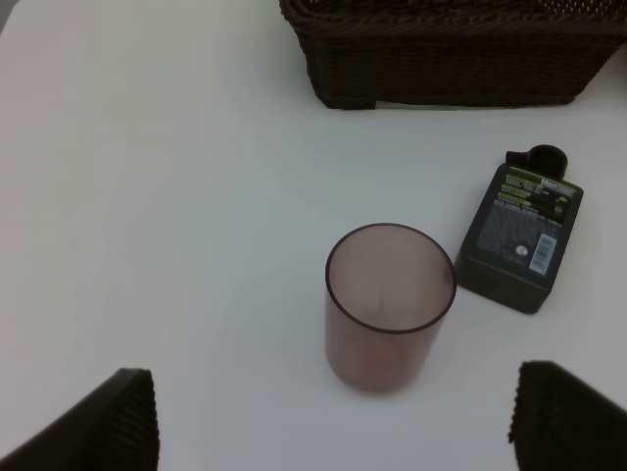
Input: If the goal is to get the dark brown basket at column 451, row 70 nearer the photo's vertical midline, should I tap its right or left side?
Output: right
Input: As a shutter curtain closes across the frame starting from the right, which is hidden last, the mauve cup or the dark green bottle at column 519, row 235?
Output: the mauve cup
Input: From the camera's view, does putting your hand on the left side of the mauve cup and pushing move the mauve cup toward the dark green bottle at column 519, row 235?
Output: yes
